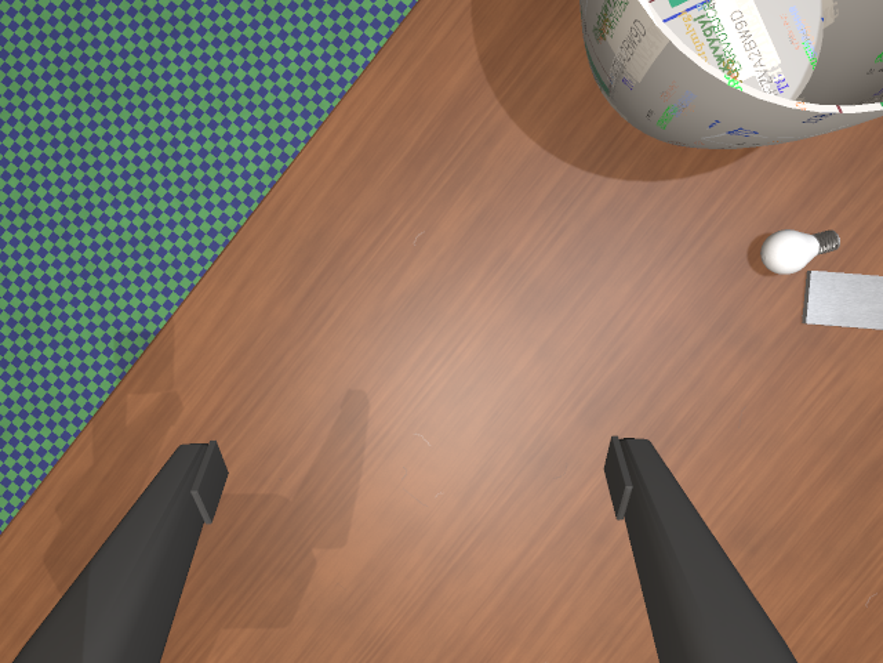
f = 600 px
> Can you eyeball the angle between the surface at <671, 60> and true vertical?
2 deg
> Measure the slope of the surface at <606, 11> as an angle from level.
85 deg
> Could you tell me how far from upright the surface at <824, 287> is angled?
90 deg
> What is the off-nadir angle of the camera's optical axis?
1 deg
